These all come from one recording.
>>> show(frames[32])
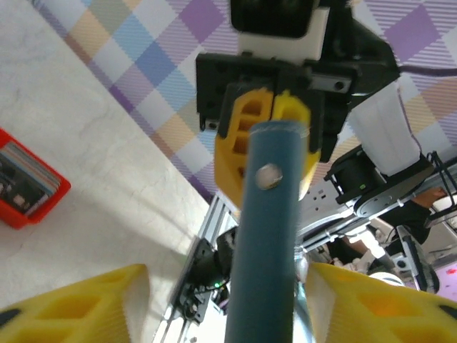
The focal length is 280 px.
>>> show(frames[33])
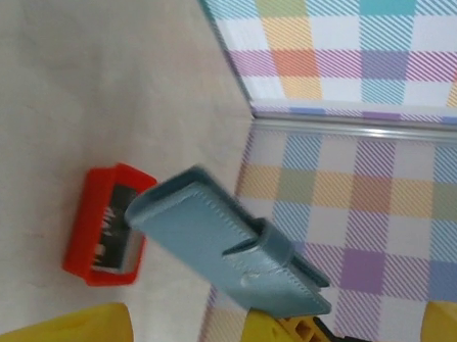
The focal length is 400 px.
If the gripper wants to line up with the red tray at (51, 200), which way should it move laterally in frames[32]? Left
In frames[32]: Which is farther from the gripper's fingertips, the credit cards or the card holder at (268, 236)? The credit cards
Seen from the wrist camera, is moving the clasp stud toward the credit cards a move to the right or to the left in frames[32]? Left
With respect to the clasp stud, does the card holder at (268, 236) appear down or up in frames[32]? Down
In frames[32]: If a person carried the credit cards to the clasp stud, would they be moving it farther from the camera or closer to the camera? Closer
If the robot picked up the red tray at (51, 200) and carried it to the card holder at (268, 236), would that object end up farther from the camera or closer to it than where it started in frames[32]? Closer
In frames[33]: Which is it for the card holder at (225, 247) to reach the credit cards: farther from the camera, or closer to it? Farther
